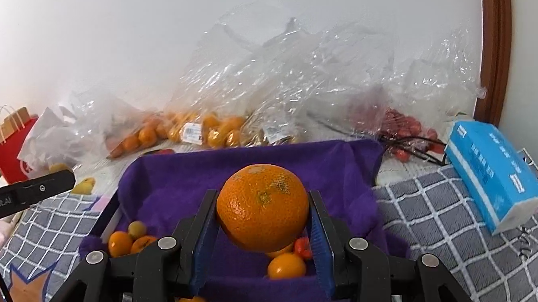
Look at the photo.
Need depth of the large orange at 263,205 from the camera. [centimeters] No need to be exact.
10 centimeters
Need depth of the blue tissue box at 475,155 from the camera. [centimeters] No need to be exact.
22 centimeters
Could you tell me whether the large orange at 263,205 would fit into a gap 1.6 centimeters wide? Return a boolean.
False
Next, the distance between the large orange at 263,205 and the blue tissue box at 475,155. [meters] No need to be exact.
0.29 meters
